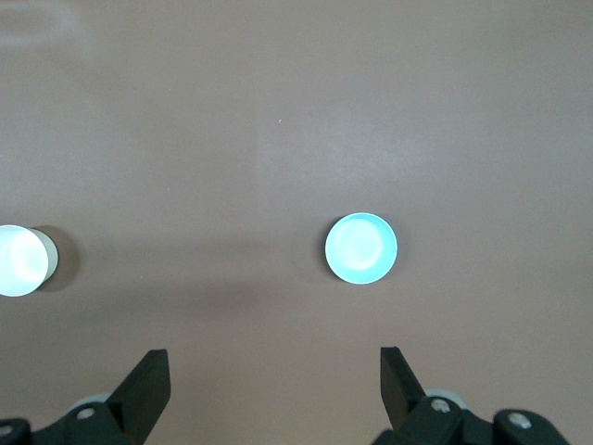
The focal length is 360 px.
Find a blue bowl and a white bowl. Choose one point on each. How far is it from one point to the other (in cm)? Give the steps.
Blue bowl: pixel (360, 248), depth ≈ 63.6 cm
White bowl: pixel (20, 260), depth ≈ 60.3 cm
Offset across the image ≈ 58.2 cm
Depth offset = 63.6 - 60.3 = 3.3 cm
Total distance = sqrt(offset across the image^2 + depth offset^2) = sqrt(58.2^2 + 3.3^2) = 58.3 cm
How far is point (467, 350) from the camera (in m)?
0.661
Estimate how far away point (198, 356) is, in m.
0.662
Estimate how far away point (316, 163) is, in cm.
62.7
